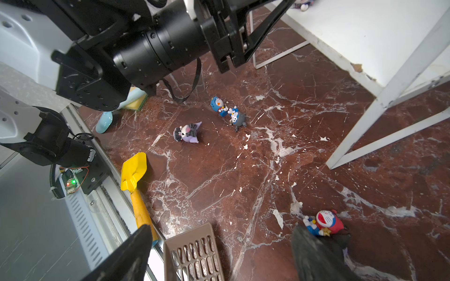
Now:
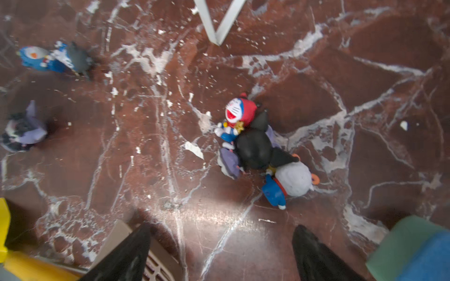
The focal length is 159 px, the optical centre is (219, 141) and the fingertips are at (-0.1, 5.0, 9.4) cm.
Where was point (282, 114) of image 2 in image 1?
[358, 245]
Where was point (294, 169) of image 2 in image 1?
out of view
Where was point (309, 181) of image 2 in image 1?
out of view
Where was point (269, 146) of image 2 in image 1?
[343, 261]
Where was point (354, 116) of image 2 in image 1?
out of view
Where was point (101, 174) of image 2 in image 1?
[208, 185]
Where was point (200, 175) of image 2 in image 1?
[274, 238]
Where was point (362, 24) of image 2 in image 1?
out of view
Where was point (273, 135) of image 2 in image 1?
[345, 255]
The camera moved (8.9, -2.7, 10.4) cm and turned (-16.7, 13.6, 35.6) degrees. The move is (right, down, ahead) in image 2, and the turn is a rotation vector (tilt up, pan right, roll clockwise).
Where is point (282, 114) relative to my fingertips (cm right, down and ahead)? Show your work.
In image 1: (358, 245)
Lens distortion: small
Without the rotation = (358, 245) rotated by (16.7, -13.6, -35.6) degrees = (311, 114)
Parallax in x = 311 - 282 = 29 px
Pixels from centre = 311 - 219 = 92 px
Depth = (focal length * move right - pixels from centre * move ahead) / parallax = (159 * 8.9 - 92 * 10.4) / 29 = (1415.1 - 956.8) / 29 = 458.3 / 29 = 15.8 cm
Right of the camera = (x - centre x) * depth / focal length = (282 - 219) * 15.8 / 159 = 6.3 cm
Down from the camera = (y - centre y) * depth / focal length = (114 - 141) * 15.8 / 159 = -2.7 cm
From the fingertips = (right, down, depth) - fingertips = (6.3, -2.7, 15.8) - (-0.1, 5.0, 9.4) = (6.4, -7.7, 6.4) cm
Between the fingers? no
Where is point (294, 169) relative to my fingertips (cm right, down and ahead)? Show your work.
In image 1: out of view, so can't triangulate
Depth by eye: about 13.6 cm
Right of the camera = (x - centre x) * depth / focal length = (294 - 219) * 13.6 / 159 = 6.4 cm
Down from the camera = (y - centre y) * depth / focal length = (169 - 141) * 13.6 / 159 = 2.4 cm
From the fingertips = (right, down, depth) - fingertips = (6.4, 2.4, 13.6) - (-0.1, 5.0, 9.4) = (6.5, -2.6, 4.2) cm
Between the fingers? no
